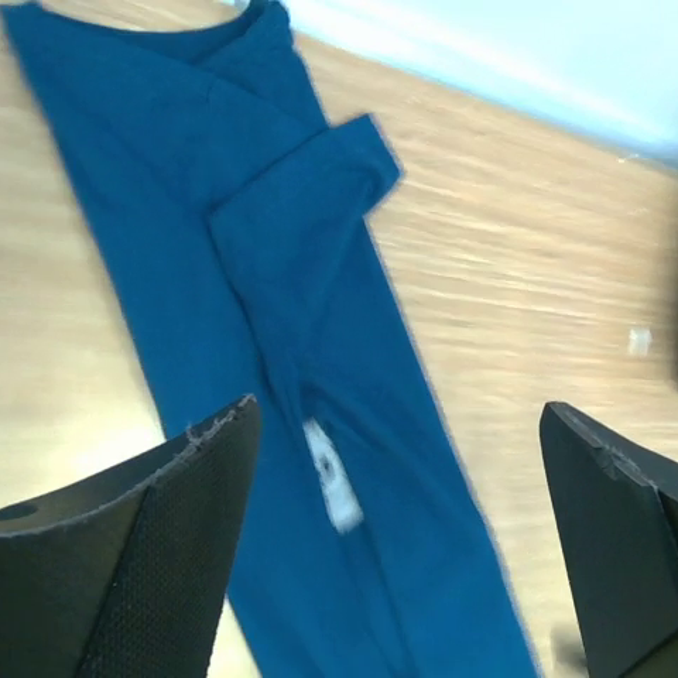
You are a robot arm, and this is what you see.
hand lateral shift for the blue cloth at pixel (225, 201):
left by 4.6 in
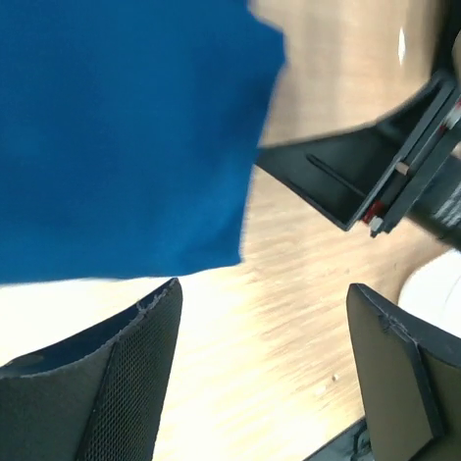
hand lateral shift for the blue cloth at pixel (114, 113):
left by 4.0 in
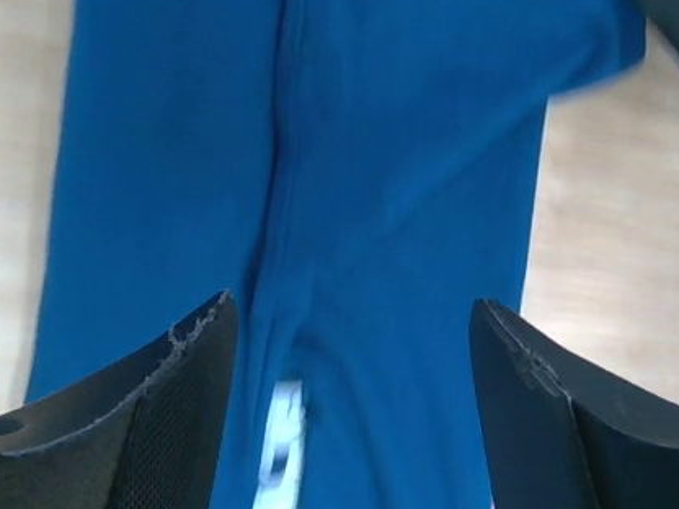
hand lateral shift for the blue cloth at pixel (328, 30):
left by 0.4 in
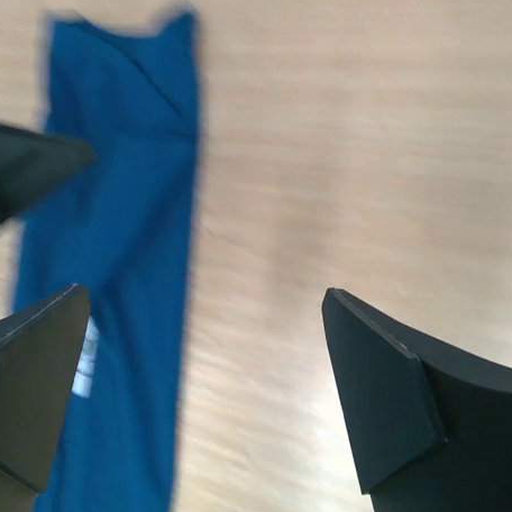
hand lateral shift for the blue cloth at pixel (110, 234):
left by 3.5 in
